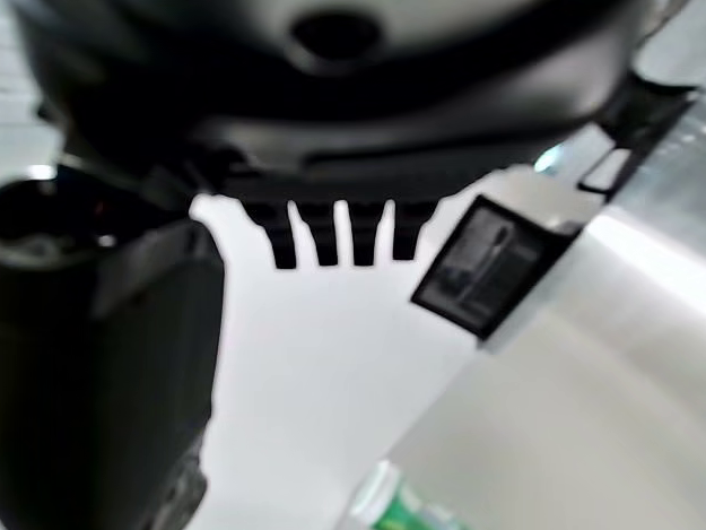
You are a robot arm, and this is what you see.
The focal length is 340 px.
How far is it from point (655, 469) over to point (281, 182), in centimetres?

The distance is about 19.4cm.

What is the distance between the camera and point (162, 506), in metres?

About 0.080m from the camera.

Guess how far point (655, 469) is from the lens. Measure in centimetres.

It's 14.4cm away.

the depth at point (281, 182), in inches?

It's about 2.8in away.

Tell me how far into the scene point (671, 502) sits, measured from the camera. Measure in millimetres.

Point (671, 502) sits about 127mm away.

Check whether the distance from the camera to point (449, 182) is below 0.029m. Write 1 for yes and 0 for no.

0

